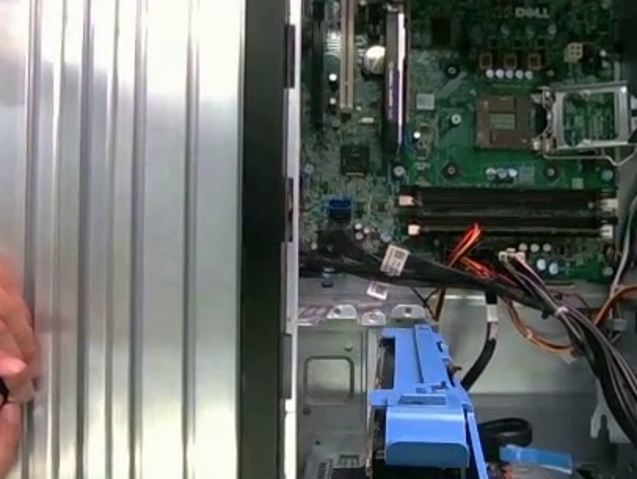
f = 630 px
Please report the distance between the lens and the surface at column 372, row 47. Use a full sentence.

The range from the camera to the surface at column 372, row 47 is 45.3 centimeters.

Please report the distance between the lens and the surface at column 620, row 96. Use a full sentence.

The range from the camera to the surface at column 620, row 96 is 42.6 centimeters.

Please report the distance between the lens and the surface at column 10, row 106. Use a full sentence.

The range from the camera to the surface at column 10, row 106 is 49.3 centimeters.

Please report the distance between the lens and the surface at column 444, row 96. Use a full sentence.

The range from the camera to the surface at column 444, row 96 is 45.6 centimeters.

Please report the distance between the lens and the surface at column 190, row 438. Use a full sentence.

The range from the camera to the surface at column 190, row 438 is 47.5 centimeters.

